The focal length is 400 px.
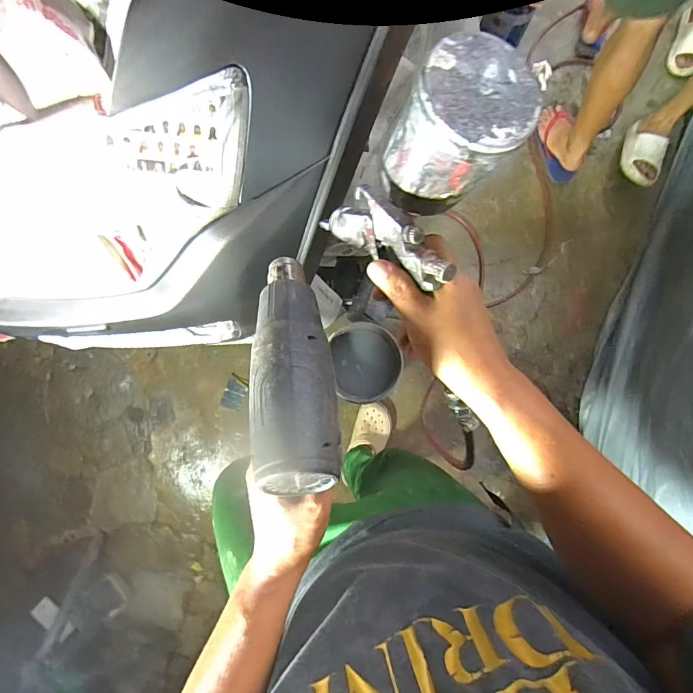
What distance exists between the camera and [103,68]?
0.385 metres

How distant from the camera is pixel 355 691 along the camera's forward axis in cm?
26.2

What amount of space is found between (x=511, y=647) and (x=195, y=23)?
1.830ft

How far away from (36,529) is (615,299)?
212.7cm

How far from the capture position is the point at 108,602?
1.336 meters

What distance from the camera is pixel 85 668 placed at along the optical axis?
1307 millimetres

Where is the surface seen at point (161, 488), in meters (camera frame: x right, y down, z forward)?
(-0.620, 0.477, 1.354)

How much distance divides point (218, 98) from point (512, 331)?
1255 millimetres

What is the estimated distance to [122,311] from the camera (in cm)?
63.2

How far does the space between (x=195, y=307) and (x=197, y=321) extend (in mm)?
52

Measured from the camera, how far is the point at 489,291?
4.693 feet

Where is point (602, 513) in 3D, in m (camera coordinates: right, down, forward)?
(0.186, 0.121, 0.293)

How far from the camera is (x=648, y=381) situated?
110.9 cm

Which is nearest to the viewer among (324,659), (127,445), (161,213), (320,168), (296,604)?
(324,659)

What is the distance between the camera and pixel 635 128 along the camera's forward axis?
145.4 centimetres

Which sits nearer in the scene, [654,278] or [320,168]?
[320,168]

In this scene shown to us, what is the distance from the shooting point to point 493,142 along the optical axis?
24.1 cm

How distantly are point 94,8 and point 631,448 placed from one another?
136.8 centimetres

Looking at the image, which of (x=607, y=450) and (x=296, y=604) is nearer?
(x=296, y=604)

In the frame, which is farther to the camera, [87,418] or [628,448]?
[87,418]

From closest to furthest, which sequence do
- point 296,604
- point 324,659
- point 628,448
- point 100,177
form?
1. point 324,659
2. point 296,604
3. point 100,177
4. point 628,448

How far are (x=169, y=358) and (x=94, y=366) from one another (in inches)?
10.42

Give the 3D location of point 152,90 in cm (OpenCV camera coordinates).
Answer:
(-19.2, -25.3, 40.0)
